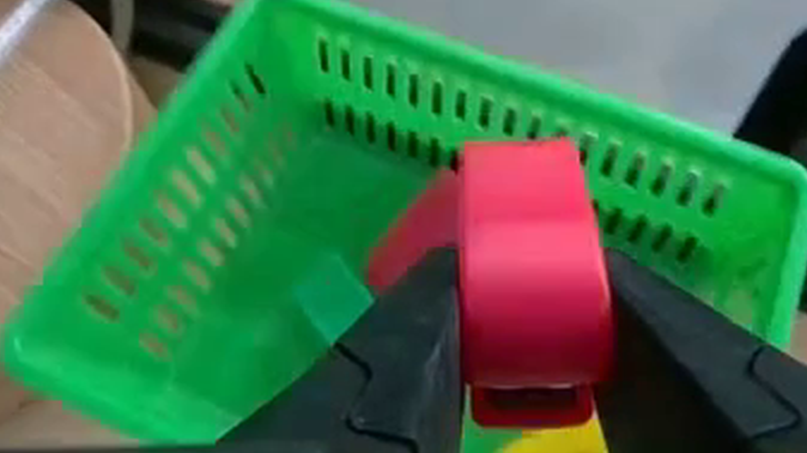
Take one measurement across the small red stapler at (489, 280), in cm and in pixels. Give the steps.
Actual size ≈ 3.9 cm
Opposite edges: (486, 142), (494, 424)
Size in pixels = √((494 - 486)² + (424 - 142)²) = 282 px
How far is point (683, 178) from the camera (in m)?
0.192
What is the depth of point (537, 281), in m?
0.090
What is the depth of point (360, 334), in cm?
7.7
